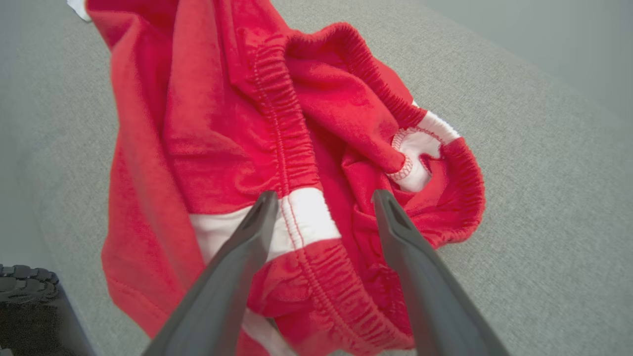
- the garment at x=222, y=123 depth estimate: 11.2 cm
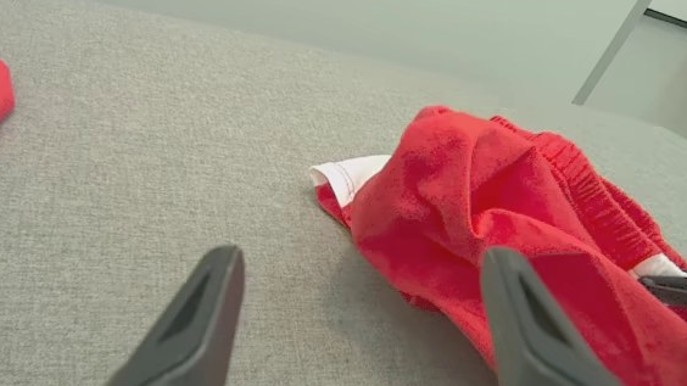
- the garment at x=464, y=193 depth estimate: 22.6 cm
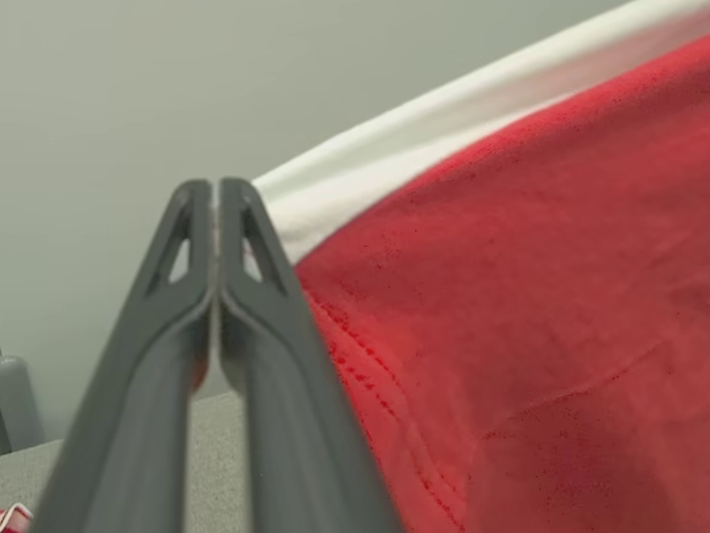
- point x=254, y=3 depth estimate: 56.5 cm
